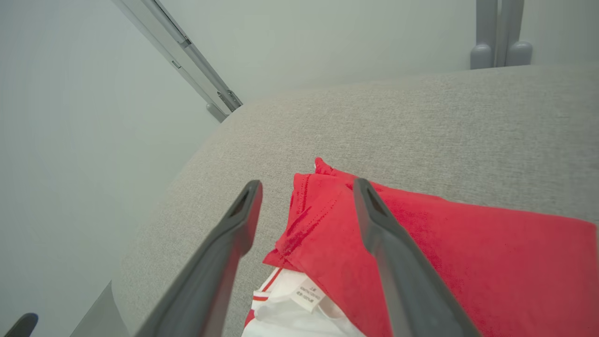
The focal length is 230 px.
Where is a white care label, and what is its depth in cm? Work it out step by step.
Pixel: (309, 295)
Opposite edges: (298, 287), (317, 303)
Size in the image = √((317 − 298)² + (303 − 287)²) = 25 px
True size ≈ 2.1 cm
Depth = focal length × true size ÷ size in the image = 230 × 2.1 ÷ 25 = 19.3 cm
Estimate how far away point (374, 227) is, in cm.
8.0
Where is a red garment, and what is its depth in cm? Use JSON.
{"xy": [512, 258], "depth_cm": 12.9}
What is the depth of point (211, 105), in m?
1.132
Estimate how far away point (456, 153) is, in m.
0.215
